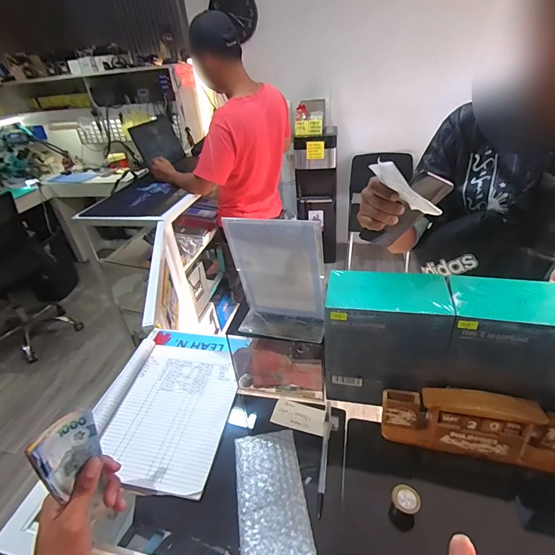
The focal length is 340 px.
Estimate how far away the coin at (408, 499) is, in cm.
41.3
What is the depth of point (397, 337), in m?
0.469
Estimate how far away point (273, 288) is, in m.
0.451
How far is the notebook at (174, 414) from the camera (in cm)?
58.7
